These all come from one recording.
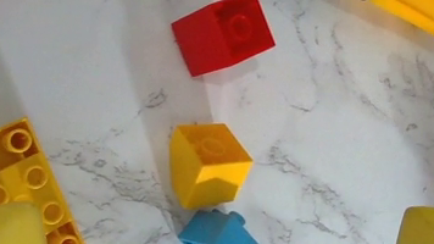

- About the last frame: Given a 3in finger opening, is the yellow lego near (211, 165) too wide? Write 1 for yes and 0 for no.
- 0
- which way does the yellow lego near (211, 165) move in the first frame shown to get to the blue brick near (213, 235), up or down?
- down
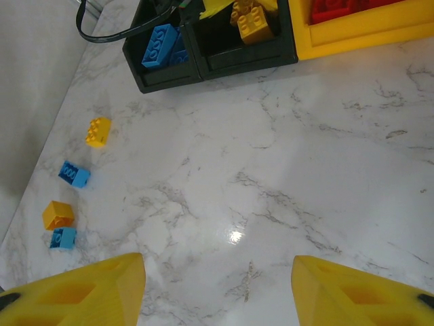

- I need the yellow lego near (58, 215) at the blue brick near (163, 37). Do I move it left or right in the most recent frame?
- right
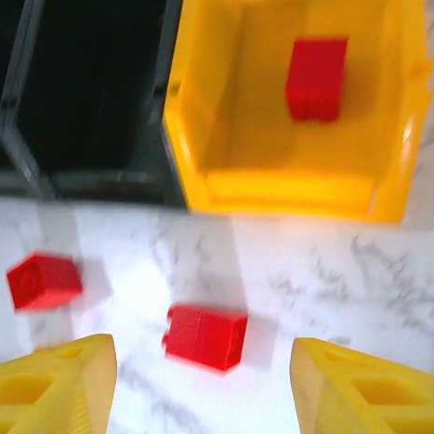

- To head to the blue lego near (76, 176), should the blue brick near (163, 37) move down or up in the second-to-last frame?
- down
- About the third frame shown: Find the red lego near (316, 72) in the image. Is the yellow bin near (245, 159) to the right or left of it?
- left
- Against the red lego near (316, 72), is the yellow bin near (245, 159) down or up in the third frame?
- down
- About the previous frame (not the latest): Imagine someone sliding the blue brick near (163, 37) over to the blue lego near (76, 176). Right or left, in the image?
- left
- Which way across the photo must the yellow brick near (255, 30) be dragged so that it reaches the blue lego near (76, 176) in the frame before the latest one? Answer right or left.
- left
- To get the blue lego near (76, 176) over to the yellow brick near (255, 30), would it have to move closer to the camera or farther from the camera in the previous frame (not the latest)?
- closer
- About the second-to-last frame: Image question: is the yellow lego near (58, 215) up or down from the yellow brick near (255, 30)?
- down
